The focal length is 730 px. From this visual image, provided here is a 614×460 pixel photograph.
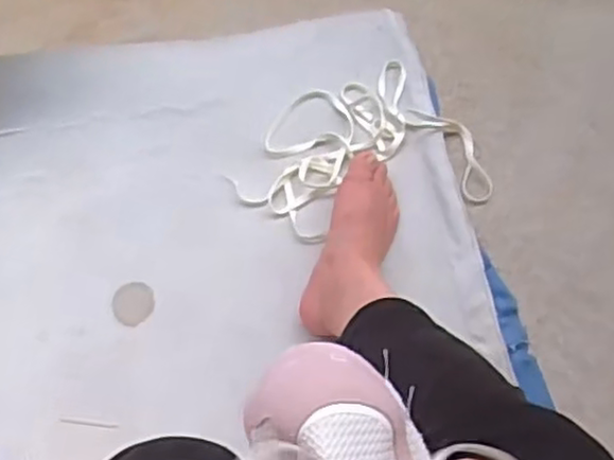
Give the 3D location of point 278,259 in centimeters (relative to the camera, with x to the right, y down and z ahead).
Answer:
(-3.2, 3.2, 81.9)

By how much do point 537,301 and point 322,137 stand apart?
0.303 meters

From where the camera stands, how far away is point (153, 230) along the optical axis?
844mm

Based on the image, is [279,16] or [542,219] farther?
[279,16]

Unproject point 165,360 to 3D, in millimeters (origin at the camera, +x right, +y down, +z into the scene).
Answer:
(-157, 146, 822)

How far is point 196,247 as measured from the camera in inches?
33.04

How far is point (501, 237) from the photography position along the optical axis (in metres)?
0.805

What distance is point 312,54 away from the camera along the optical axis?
89.3 centimetres

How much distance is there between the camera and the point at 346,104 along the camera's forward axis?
0.874m

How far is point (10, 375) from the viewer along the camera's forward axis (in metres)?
0.816

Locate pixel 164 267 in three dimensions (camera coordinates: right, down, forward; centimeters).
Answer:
(-16.1, 4.3, 83.8)

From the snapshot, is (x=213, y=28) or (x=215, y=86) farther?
(x=213, y=28)

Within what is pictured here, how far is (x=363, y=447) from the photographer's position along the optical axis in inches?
14.08

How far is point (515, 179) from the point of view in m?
0.823

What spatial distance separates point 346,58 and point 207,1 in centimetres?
23.2

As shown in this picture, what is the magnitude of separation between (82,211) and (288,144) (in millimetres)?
249

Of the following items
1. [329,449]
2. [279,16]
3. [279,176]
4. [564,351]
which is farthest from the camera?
[279,16]

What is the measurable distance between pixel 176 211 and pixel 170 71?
0.529 feet

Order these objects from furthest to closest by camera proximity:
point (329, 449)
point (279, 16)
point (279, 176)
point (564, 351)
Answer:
point (279, 16) > point (279, 176) > point (564, 351) > point (329, 449)

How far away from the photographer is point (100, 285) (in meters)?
0.837

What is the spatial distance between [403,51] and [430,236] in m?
0.246

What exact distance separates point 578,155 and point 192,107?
1.454 feet
